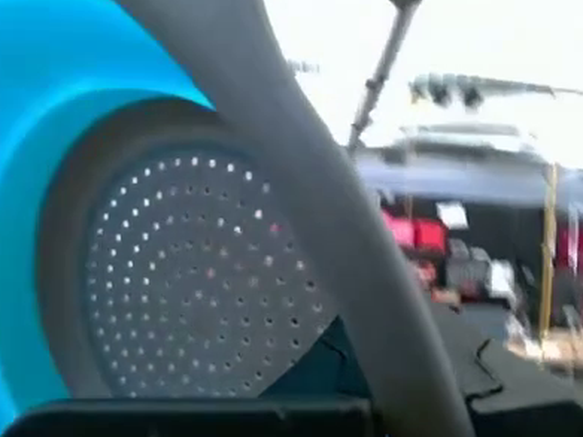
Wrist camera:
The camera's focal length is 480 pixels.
The surface at <185, 346> is how far from the camera? In inches, please. Format: JSON
Answer:
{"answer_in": 6.7}
From this vantage point, how far off is the surface at <454, 328>? In inches, please. Format: JSON
Answer:
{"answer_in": 3.0}
At what distance from the camera does the surface at <230, 103> appear? In inches, please. Format: JSON
Answer:
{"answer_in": 2.5}
Measured from the camera, is the surface at <63, 263> farther than the surface at <269, 285>? Format: JSON
Answer:
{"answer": true}
